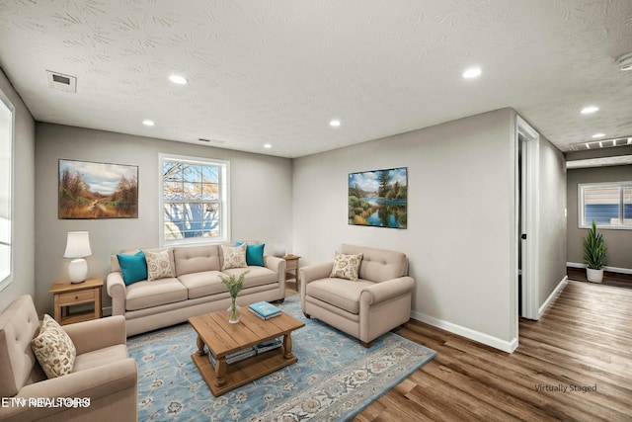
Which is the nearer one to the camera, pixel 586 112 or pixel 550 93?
pixel 550 93

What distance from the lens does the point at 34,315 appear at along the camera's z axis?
6.40 feet

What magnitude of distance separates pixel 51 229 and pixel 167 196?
4.70 feet

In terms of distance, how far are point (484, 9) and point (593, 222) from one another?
22.2ft

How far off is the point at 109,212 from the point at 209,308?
1942 mm

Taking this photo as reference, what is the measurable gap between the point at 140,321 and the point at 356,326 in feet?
8.05

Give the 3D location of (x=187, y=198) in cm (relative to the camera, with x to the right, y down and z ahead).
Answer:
(-218, -22, 464)

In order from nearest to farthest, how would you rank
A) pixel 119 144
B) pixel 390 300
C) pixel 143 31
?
1. pixel 143 31
2. pixel 390 300
3. pixel 119 144

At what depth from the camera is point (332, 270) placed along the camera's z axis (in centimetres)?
397

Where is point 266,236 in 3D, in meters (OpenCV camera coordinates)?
(-0.99, 0.51, 5.46)

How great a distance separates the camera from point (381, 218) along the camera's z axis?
13.4ft

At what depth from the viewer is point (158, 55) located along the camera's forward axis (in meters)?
1.90

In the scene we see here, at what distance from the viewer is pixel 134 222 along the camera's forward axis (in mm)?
4012

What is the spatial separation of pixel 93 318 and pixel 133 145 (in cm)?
236

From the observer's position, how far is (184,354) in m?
2.77

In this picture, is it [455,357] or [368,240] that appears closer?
[455,357]

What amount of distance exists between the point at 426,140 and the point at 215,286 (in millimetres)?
3363

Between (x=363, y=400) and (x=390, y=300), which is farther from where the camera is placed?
(x=390, y=300)

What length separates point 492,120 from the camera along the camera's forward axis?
9.60 feet

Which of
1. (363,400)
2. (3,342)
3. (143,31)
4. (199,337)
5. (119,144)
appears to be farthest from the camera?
(119,144)

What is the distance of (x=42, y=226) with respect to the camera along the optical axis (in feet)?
11.1

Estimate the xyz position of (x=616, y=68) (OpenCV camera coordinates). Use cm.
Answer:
(219, -104, 200)

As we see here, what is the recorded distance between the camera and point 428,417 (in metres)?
1.96
